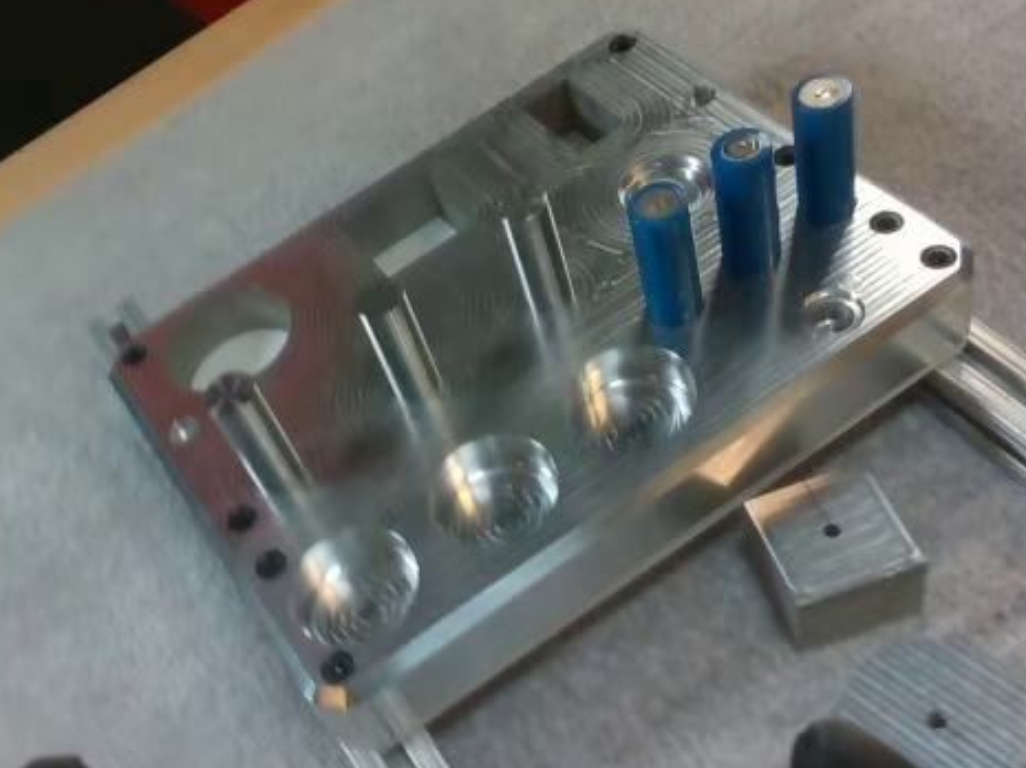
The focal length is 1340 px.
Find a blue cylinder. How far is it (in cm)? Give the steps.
Pixel: (658, 210)
Endpoints: (652, 181), (679, 325)
Size in the image = √((679 − 652)² + (325 − 181)²) = 147 px
Actual size ≈ 4.8 cm
Distance from the camera = focal length × actual size ÷ size in the image = 1340 × 4.8 ÷ 147 = 43.8 cm
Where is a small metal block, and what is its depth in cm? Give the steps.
Pixel: (843, 568)
Endpoints: (814, 480), (863, 629)
Size in the image = √((863 − 814)² + (629 − 480)²) = 157 px
Actual size ≈ 4.7 cm
Distance from the camera = focal length × actual size ÷ size in the image = 1340 × 4.7 ÷ 157 = 40.1 cm
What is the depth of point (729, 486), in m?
0.416
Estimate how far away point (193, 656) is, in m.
0.477
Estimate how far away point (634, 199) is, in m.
0.407
